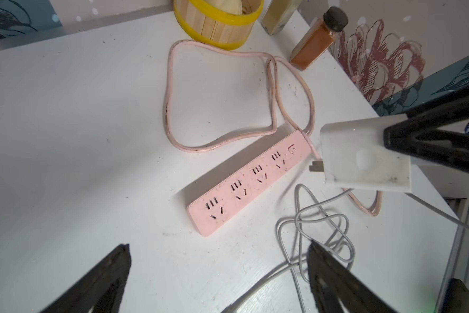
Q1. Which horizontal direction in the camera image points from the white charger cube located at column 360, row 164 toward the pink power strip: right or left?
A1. left

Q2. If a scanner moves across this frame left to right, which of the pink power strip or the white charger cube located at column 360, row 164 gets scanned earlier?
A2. the pink power strip

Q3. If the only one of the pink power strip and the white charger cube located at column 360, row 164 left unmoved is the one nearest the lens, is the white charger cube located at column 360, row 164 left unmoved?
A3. yes

